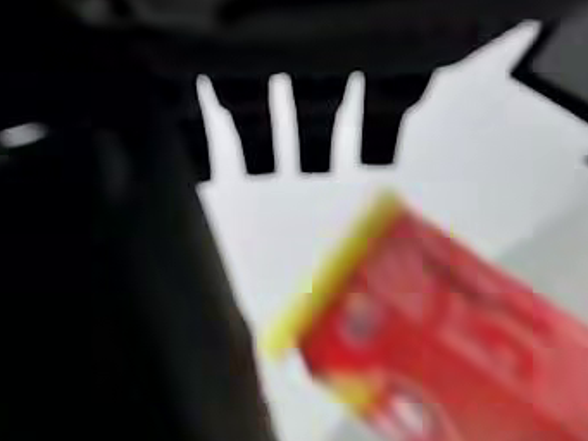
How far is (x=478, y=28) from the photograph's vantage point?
0.061m

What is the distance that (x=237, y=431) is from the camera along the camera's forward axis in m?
0.080

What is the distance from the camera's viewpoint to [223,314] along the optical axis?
75mm

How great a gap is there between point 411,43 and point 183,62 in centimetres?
2.9

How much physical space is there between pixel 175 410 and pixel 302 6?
54 mm

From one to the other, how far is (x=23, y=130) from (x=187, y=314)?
2.9cm

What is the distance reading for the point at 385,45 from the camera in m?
0.064

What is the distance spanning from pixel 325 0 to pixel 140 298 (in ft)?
0.133

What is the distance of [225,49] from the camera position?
0.206ft

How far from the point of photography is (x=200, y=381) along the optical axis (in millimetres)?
73

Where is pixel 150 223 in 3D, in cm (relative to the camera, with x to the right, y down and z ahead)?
(-1.7, 0.0, 6.2)

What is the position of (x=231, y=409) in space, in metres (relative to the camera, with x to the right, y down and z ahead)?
(-0.009, 0.027, 0.078)

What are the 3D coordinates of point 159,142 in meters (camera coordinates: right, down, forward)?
(-0.016, -0.010, 0.063)

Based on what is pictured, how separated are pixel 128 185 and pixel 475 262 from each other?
98 mm

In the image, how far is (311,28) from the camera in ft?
0.193

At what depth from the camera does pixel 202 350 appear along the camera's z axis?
72 mm

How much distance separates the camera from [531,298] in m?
0.129
